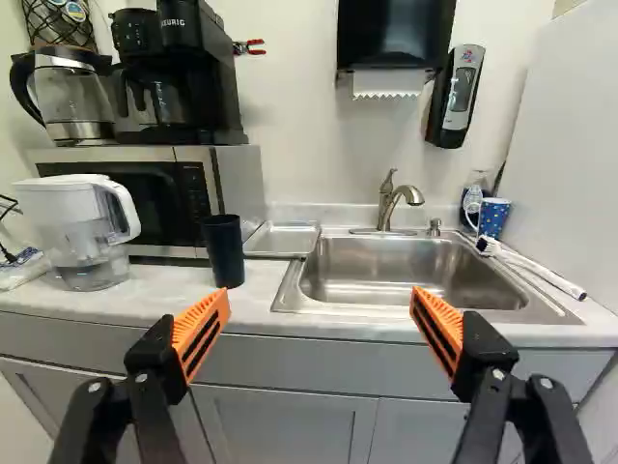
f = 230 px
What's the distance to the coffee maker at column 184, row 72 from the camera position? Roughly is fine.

approximately 24 in

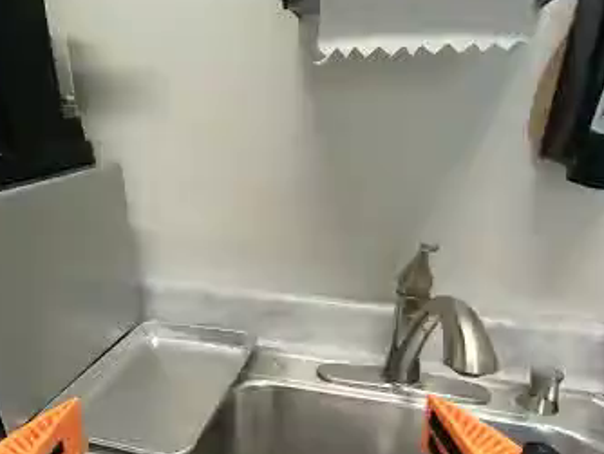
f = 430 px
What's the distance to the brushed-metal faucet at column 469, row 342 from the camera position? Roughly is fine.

approximately 17 in

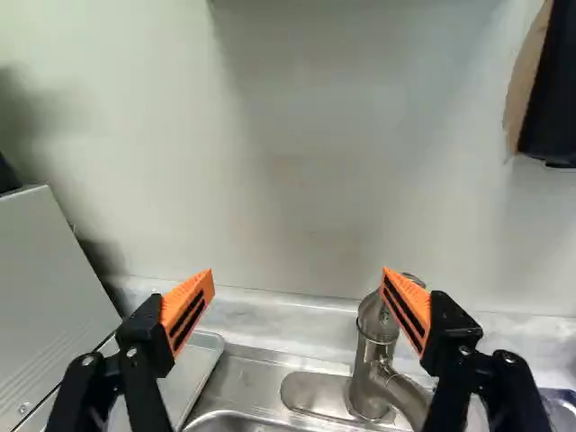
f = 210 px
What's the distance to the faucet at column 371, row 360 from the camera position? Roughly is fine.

approximately 10 in

